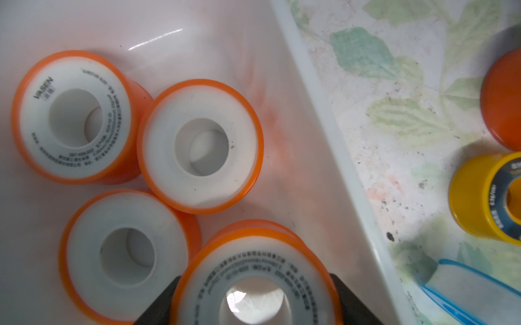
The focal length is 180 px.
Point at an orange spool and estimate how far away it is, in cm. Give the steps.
Pixel: (73, 81)
Endpoints: (69, 183), (90, 53)
Size in pixels = √((90 − 69)² + (183 − 53)²) = 132 px
Actual size ≈ 6.7 cm
Depth = focal length × actual size ÷ size in pixels = 180 × 6.7 ÷ 132 = 9.1 cm
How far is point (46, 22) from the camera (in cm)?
9.3
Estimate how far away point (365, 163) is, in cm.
12.9
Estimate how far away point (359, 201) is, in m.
0.06
